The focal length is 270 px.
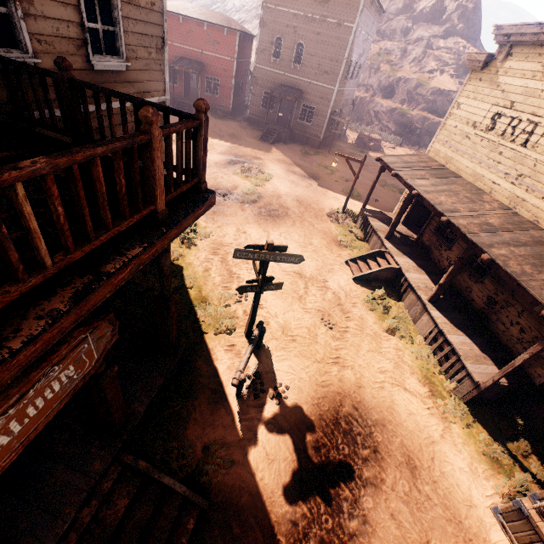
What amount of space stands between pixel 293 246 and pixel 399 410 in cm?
749

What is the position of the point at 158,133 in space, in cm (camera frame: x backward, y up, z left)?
(-257, 131, 107)

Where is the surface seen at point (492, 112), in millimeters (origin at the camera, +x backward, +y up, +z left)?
(-10008, 5864, -8116)

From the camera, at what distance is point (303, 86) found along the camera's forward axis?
2381 cm

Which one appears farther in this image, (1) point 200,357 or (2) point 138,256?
(1) point 200,357

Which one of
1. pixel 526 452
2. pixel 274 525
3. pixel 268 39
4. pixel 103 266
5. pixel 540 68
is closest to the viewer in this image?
pixel 103 266

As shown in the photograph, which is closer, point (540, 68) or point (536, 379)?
point (536, 379)

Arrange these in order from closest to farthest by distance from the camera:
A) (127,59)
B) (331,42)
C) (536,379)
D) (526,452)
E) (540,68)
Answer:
(127,59) < (526,452) < (536,379) < (540,68) < (331,42)

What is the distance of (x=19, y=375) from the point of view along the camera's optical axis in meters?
1.90

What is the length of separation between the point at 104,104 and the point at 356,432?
9188 mm

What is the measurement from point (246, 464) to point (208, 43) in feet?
102

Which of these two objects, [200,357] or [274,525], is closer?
[274,525]

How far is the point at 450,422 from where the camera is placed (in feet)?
24.1

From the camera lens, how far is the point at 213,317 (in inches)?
328

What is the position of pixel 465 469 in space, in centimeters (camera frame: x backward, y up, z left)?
(-646, -470, -460)

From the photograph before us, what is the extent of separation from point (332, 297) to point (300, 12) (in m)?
24.1

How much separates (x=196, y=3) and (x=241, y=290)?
3739 inches

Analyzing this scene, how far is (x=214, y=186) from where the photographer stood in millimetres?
15422

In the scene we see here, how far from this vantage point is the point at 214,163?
700 inches

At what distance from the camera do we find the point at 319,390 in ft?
23.8

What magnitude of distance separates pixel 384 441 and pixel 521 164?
951 centimetres

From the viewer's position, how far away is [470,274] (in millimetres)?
10102

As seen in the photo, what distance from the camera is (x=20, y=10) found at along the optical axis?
3752 millimetres
